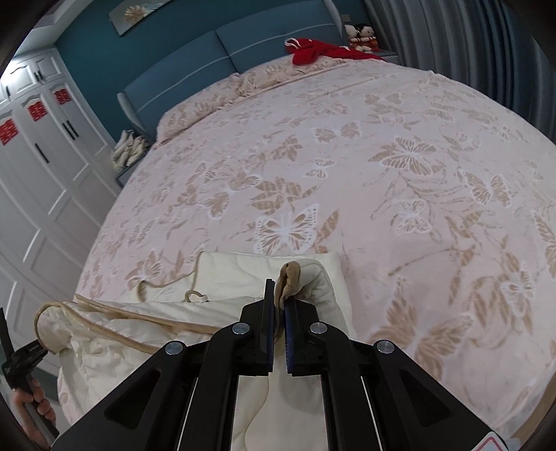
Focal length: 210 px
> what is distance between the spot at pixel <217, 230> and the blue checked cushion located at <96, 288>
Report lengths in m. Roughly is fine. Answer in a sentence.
I can't tell, because I don't see any blue checked cushion.
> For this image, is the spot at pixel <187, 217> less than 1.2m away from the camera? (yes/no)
yes
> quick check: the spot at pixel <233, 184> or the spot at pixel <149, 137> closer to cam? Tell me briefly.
Closer: the spot at pixel <233, 184>
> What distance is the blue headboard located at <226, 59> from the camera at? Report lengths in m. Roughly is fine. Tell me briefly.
1.22m.
